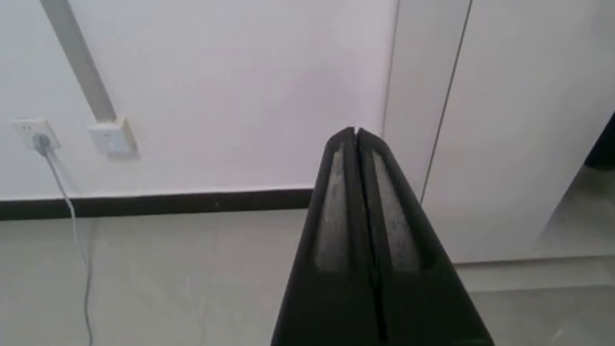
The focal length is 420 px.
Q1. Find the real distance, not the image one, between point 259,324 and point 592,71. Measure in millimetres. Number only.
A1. 632

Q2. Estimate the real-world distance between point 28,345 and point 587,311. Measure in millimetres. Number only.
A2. 1005

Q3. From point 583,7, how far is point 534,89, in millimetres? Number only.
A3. 93

